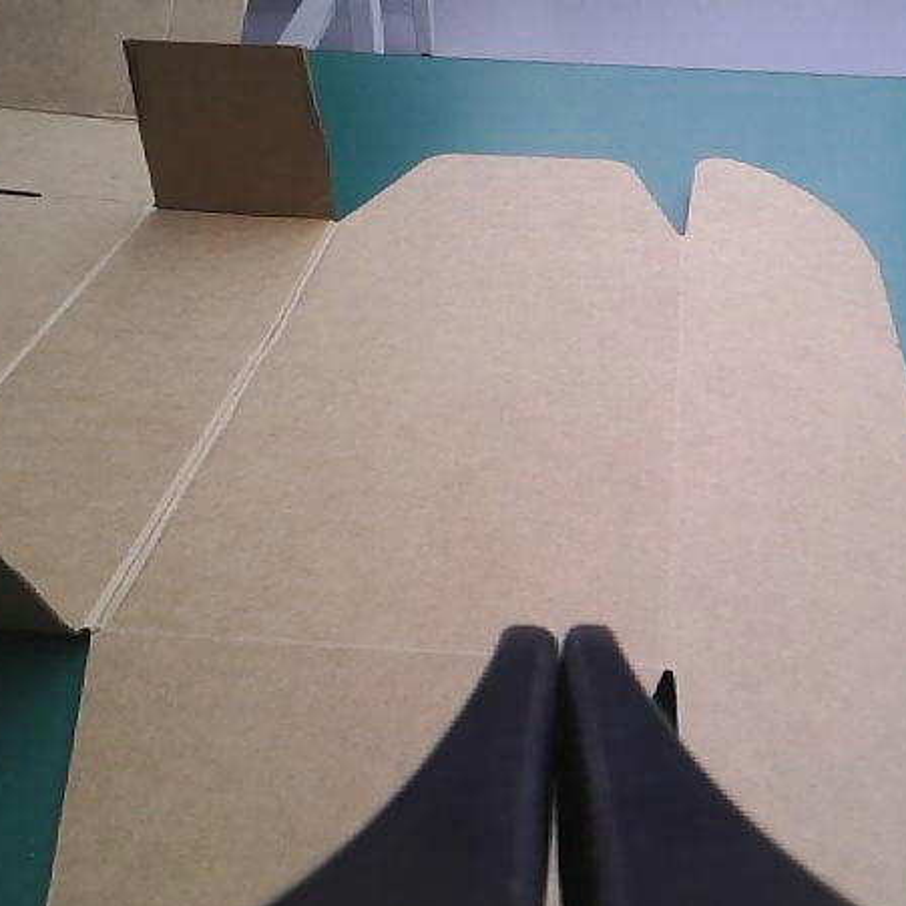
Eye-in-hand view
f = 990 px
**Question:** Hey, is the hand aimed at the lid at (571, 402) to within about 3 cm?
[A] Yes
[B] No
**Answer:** B

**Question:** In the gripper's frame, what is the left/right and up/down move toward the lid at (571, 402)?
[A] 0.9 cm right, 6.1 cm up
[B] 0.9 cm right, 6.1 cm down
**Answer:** B

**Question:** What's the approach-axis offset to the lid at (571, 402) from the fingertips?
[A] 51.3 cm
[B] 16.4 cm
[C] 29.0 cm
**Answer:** C

